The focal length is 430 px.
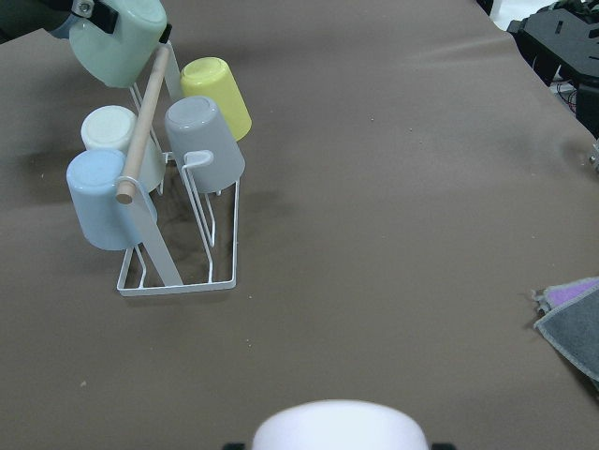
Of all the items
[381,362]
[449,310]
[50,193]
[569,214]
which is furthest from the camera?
[50,193]

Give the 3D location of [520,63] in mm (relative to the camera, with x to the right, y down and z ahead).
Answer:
(382, -278, 750)

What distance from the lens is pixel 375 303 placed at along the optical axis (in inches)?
18.58

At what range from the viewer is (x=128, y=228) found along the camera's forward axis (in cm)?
42.1

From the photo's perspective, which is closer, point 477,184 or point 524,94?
point 477,184

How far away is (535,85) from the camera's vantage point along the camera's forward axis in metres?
0.707

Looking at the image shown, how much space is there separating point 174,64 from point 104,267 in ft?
0.839

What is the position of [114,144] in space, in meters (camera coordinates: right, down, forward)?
(-0.182, -0.077, 0.424)

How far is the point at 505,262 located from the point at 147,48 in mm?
465

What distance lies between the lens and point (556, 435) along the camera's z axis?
380mm

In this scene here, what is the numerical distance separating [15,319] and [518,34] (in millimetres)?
908

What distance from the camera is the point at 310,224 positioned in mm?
546

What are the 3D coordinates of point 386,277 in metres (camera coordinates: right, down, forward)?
(0.097, 0.062, 0.491)

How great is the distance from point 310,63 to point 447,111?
26.4 cm

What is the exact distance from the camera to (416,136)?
0.642m

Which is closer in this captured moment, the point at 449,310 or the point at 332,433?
the point at 332,433

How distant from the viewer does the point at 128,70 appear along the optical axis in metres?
0.480

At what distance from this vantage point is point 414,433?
0.134 meters

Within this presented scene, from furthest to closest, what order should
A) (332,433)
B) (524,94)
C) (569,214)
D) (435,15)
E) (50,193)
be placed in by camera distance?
(435,15), (524,94), (50,193), (569,214), (332,433)

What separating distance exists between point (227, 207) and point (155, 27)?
0.735ft

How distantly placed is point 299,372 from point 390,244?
0.619 feet

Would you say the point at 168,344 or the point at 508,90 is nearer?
the point at 168,344

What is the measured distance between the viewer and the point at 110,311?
18.93 inches
